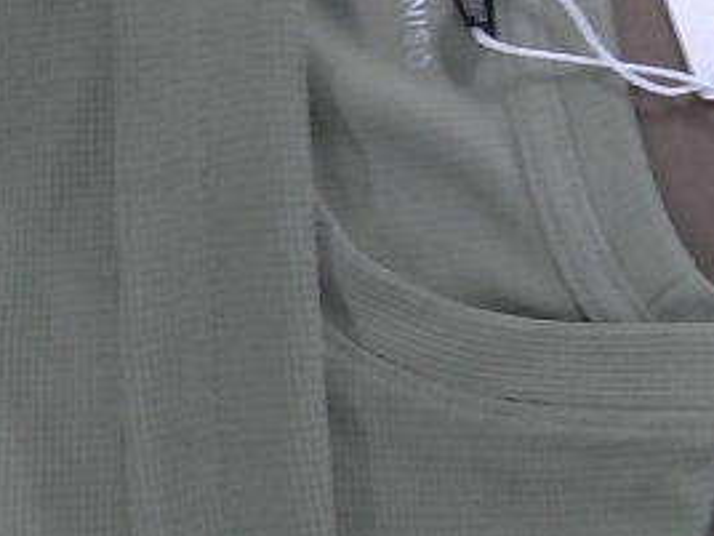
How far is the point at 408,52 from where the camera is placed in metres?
0.278

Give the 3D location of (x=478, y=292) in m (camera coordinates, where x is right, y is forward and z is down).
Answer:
(0.027, 0.269, 0.005)

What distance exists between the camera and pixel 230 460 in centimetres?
27.0

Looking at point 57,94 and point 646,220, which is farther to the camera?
point 57,94

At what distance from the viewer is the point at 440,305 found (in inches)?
10.60

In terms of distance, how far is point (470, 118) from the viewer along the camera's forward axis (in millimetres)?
273

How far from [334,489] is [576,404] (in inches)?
2.17

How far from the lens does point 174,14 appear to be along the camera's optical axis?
0.939ft

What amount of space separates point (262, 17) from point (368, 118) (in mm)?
35

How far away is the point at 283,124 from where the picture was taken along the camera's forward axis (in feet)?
0.915

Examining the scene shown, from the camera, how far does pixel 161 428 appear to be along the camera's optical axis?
27.3 cm

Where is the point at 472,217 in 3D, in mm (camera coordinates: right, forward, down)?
(26, 271, -11)

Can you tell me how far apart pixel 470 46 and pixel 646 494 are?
105mm

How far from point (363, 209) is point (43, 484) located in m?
0.093

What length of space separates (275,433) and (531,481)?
5.6 centimetres

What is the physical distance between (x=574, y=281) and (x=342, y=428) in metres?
0.060

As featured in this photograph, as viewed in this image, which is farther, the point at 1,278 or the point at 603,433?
the point at 1,278

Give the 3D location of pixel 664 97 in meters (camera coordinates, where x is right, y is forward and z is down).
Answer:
(0.068, 0.270, -0.038)

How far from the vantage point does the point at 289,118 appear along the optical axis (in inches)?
10.98

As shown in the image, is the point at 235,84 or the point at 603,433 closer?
the point at 603,433

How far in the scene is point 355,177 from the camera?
0.276m
